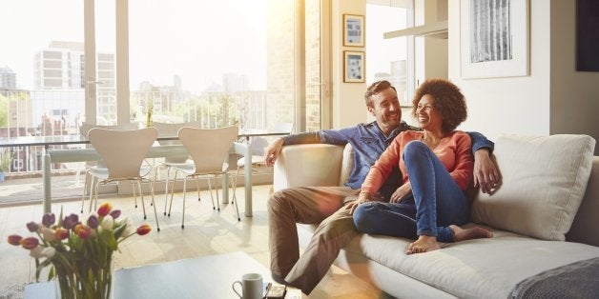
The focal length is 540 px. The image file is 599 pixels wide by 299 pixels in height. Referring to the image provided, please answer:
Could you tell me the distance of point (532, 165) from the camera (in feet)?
7.66

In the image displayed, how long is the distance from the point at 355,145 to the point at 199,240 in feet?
4.94

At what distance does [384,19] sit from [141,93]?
11.6ft

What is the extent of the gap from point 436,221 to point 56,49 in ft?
15.5

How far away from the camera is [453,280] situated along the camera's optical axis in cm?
189

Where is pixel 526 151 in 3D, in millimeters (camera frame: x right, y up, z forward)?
(997, -10, 2389)

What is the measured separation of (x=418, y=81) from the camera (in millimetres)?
7883

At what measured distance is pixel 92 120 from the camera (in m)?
5.74

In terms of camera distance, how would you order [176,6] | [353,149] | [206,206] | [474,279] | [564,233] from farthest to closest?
[176,6] > [206,206] > [353,149] > [564,233] > [474,279]

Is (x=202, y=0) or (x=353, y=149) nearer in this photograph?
(x=353, y=149)

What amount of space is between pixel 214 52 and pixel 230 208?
2286 mm

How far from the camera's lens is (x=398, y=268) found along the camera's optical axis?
217 centimetres

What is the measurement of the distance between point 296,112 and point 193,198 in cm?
210

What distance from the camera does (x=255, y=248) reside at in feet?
12.2

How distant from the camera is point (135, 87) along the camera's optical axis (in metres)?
6.04

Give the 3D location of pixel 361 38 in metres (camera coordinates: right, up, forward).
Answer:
(0.82, 1.45, 7.12)

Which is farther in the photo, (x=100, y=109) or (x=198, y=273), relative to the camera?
(x=100, y=109)

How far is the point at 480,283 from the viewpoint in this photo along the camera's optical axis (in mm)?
1791

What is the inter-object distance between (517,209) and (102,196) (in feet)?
14.9

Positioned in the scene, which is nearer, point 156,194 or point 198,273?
point 198,273

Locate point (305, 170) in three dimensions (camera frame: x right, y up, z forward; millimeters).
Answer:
(36, -125, 3178)

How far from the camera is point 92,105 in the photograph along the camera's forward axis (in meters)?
5.75

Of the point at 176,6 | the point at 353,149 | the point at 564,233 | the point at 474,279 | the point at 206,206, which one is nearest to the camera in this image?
the point at 474,279
